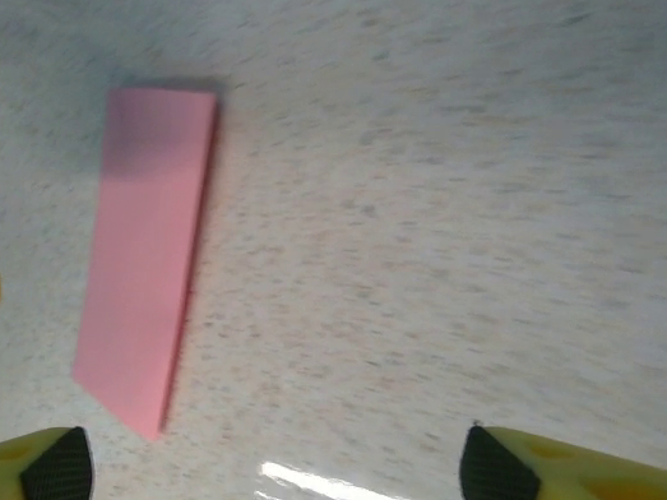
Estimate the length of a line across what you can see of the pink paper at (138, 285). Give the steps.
True size ≈ 20.7 cm
Opposite edges: (121, 420), (163, 91)
Size in pixels = sqrt((163 - 121)^2 + (420 - 91)^2) = 332 px
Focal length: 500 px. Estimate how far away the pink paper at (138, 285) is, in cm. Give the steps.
Distance from the camera = focal length * true size / size in pixels = 500 * 20.7 / 332 = 31.2 cm
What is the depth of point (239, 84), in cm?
26.6
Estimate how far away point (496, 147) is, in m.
0.194
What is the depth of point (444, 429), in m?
0.204
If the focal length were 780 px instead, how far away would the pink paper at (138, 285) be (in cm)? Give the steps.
Distance from the camera = focal length * true size / size in pixels = 780 * 20.7 / 332 = 48.6 cm
